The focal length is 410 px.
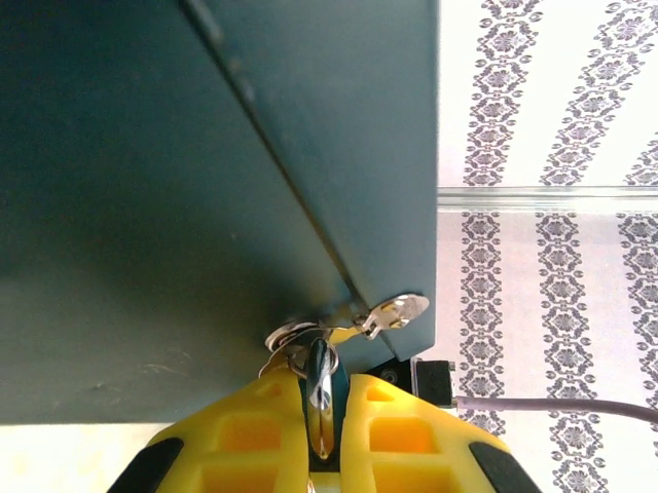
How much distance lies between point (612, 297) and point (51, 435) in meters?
0.795

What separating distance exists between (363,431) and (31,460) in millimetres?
131

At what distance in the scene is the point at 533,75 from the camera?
0.549 m

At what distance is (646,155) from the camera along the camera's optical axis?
25.65 inches

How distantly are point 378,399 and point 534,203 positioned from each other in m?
0.801

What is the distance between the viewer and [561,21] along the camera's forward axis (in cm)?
47.5

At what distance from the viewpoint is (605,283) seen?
68.9 centimetres

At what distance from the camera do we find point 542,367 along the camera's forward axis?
659 millimetres

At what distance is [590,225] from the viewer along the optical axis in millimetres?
737

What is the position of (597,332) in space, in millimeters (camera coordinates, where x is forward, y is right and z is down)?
(661, 455, 136)

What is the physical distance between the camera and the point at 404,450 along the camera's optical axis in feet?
0.239

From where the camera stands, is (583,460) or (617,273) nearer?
(583,460)

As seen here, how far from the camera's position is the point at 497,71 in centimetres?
55.2

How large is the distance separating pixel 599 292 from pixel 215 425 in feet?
2.599

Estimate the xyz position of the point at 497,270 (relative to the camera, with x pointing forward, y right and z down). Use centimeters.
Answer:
(74.5, 32.3, 3.8)

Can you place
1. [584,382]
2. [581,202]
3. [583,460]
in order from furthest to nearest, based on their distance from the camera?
[581,202] > [584,382] > [583,460]

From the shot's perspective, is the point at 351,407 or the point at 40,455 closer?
the point at 351,407
